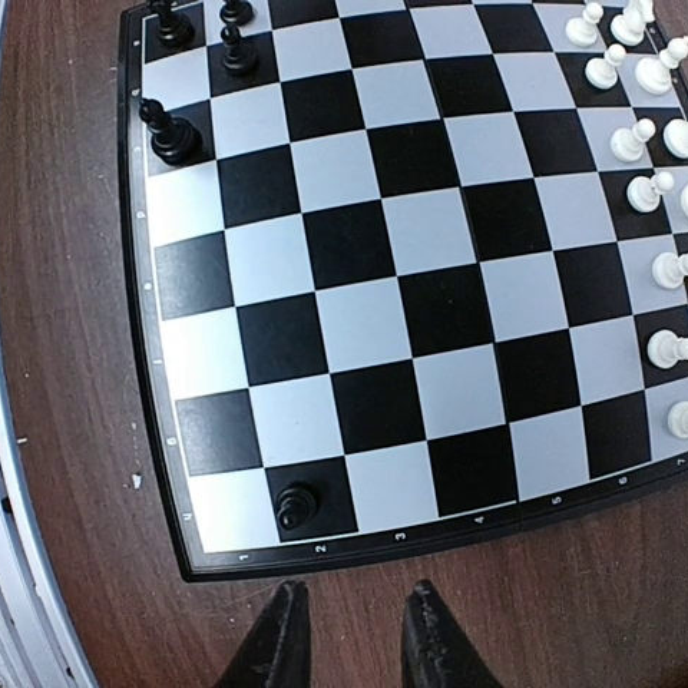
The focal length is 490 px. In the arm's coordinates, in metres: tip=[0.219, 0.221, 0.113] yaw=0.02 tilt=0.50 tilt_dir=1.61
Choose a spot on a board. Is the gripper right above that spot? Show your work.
Board: at (399, 304)
Going straight down, the gripper lands at: (356, 503)
Gap right in the image ≈ 0.017 m
Gap up in the image ≈ 0.076 m
Image right, in the arm's axes = (cos(yaw), sin(yaw)) = (cos(0.02), sin(0.02)) = (1.000, 0.020)
Image up, in the arm's axes = (-sin(yaw), cos(yaw)) = (-0.020, 1.000)
Move = gap right · image right + gap up · image up = 0.017 · (1.000, 0.020) + 0.076 · (-0.020, 1.000) = (0.015, 0.076) m
New position = tip + move = (0.219, 0.221) + (0.015, 0.076) = (0.234, 0.297) m
Distance to move = √(0.015² + 0.076²) = 0.077 m
Lined up (within 0.02 m)? 0.077 ≥ 0.02, so no
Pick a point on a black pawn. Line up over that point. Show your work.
Black pawn: at (240, 58)
Going straight down, the gripper lands at: (356, 503)
Gap right in the image ≈ -0.047 m
Gap up in the image ≈ 0.186 m
Image right, in the arm's axes = (cos(yaw), sin(yaw)) = (cos(0.02), sin(0.02)) = (1.000, 0.020)
Image up, in the arm's axes = (-sin(yaw), cos(yaw)) = (-0.020, 1.000)
Move = gap right · image right + gap up · image up = -0.047 · (1.000, 0.020) + 0.186 · (-0.020, 1.000) = (-0.051, 0.185) m
New position = tip + move = (0.219, 0.221) + (-0.051, 0.185) = (0.168, 0.406) m
Distance to move = √((-0.051)² + 0.185²) = 0.192 m
Lined up to begin with (within 0.02 m)? 0.192 ≥ 0.02, so no
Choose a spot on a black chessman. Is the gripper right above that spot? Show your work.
Black chessman: at (175, 136)
Going straight down, the gripper lands at: (356, 503)
Gap right in the image ≈ -0.071 m
Gap up in the image ≈ 0.145 m
Image right, in the arm's axes = (cos(yaw), sin(yaw)) = (cos(0.02), sin(0.02)) = (1.000, 0.020)
Image up, in the arm's axes = (-sin(yaw), cos(yaw)) = (-0.020, 1.000)
Move = gap right · image right + gap up · image up = -0.071 · (1.000, 0.020) + 0.145 · (-0.020, 1.000) = (-0.074, 0.144) m
New position = tip + move = (0.219, 0.221) + (-0.074, 0.144) = (0.145, 0.365) m
Distance to move = √((-0.074)² + 0.144²) = 0.162 m
Lined up (within 0.02 m)? 0.162 ≥ 0.02, so no
